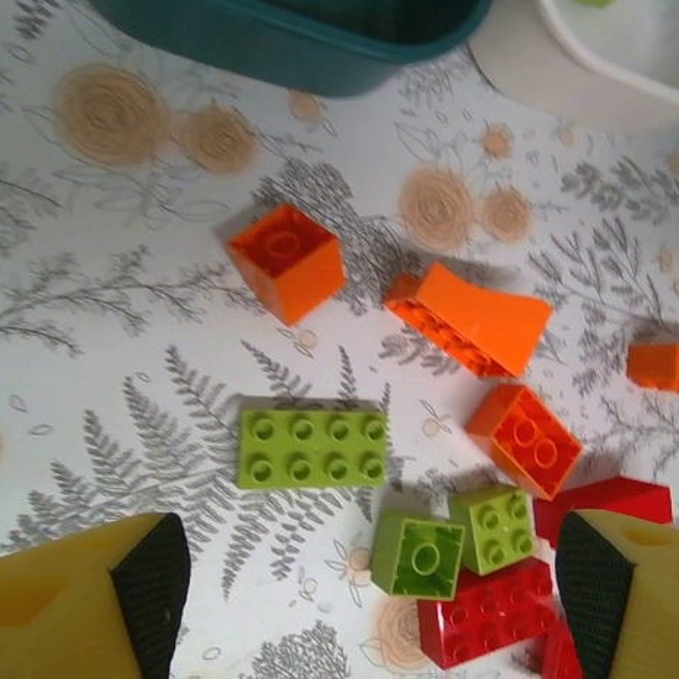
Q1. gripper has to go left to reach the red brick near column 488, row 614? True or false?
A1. false

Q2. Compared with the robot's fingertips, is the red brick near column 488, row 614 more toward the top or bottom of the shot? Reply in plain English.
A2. The red brick near column 488, row 614 is nearer the bottom of the shot than the robot's fingertips.

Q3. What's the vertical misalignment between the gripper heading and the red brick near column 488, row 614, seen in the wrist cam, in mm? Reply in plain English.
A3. Around 149 mm down, I think.

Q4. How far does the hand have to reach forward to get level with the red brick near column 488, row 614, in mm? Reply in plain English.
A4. About 100 mm along the axis.

